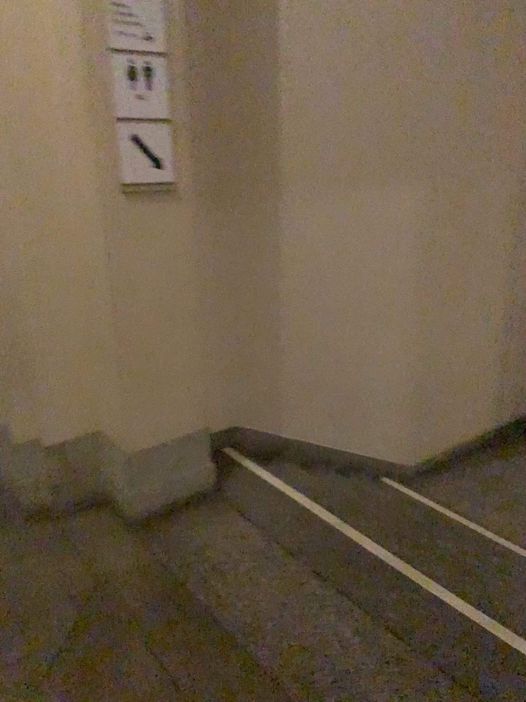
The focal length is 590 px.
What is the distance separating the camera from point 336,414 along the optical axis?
12.1 feet

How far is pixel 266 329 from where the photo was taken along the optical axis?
10.4 feet

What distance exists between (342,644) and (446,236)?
112 inches

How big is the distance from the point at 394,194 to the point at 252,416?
157cm

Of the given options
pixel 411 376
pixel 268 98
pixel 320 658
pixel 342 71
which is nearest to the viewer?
pixel 320 658

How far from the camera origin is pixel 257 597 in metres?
2.06

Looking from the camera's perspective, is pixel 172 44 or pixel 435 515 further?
pixel 435 515

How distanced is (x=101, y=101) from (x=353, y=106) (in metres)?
1.63

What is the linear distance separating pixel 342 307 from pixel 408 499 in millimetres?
1195

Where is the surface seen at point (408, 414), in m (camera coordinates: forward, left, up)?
(4.12, -1.01, -0.46)

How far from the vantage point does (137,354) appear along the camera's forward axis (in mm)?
2316

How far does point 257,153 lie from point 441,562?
2021 millimetres

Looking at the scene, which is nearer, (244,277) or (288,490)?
(288,490)

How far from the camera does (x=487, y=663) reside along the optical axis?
5.84 ft

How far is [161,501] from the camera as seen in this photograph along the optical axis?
8.38 ft

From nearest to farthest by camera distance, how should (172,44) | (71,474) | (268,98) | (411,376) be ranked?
(172,44) → (71,474) → (268,98) → (411,376)

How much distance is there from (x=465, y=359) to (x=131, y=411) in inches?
114

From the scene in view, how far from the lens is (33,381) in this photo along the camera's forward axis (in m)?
2.42

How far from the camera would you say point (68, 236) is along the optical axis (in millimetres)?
2293

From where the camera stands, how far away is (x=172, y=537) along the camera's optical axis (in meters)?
2.40

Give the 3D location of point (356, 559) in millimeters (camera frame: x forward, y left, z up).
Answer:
(2254, -353, -807)

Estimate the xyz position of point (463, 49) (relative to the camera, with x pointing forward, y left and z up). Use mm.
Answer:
(3576, -1210, 1821)
